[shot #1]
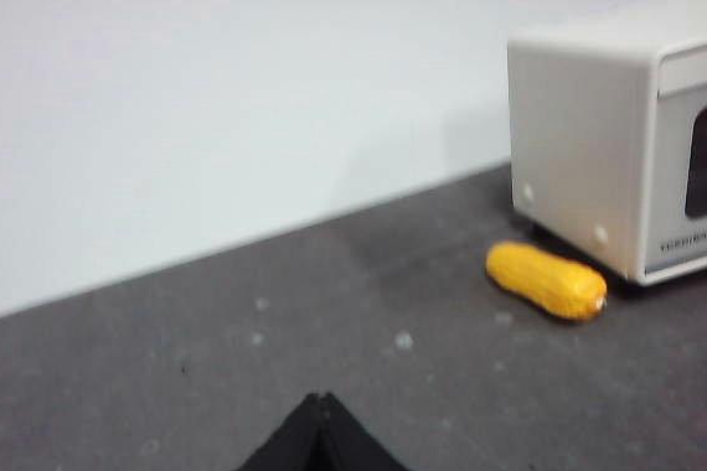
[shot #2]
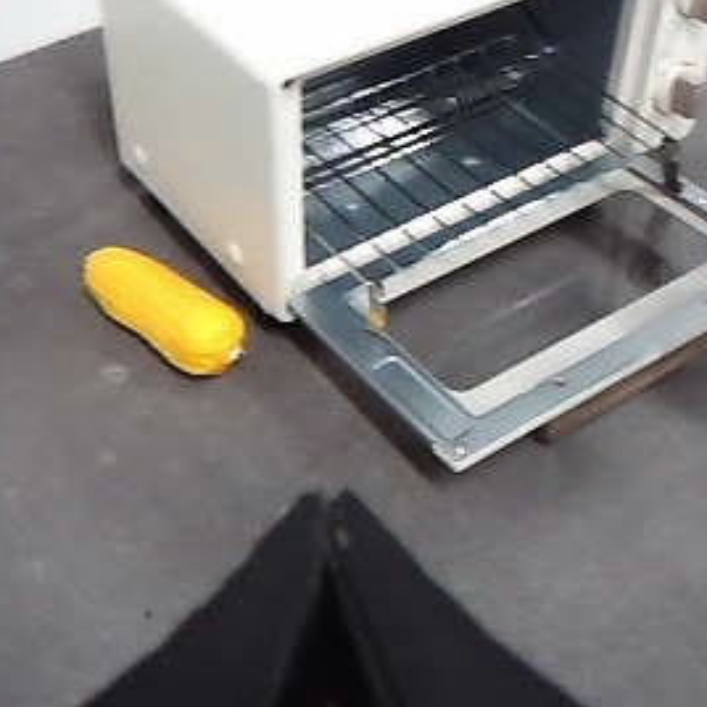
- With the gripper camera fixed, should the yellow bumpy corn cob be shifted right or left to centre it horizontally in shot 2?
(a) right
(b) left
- a
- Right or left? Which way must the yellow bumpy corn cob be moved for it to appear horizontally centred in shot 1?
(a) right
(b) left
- b
